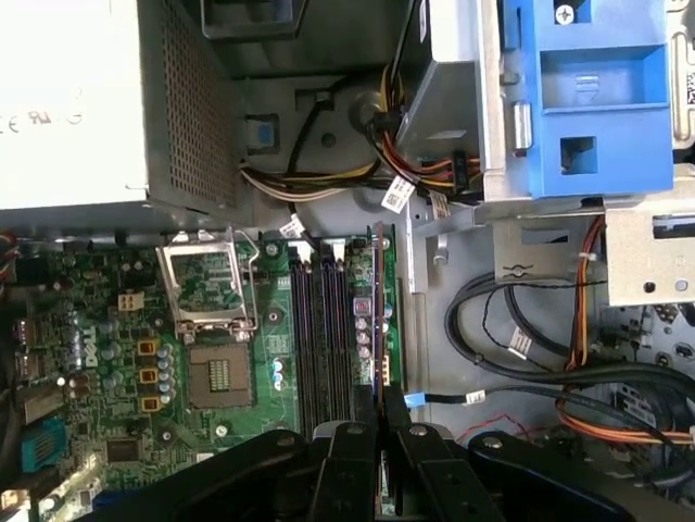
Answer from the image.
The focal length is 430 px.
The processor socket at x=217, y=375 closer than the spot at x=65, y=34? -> No
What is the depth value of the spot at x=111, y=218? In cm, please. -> 18.2
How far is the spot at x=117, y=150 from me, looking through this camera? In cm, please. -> 13.4
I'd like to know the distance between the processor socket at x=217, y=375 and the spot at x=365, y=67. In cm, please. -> 22.1
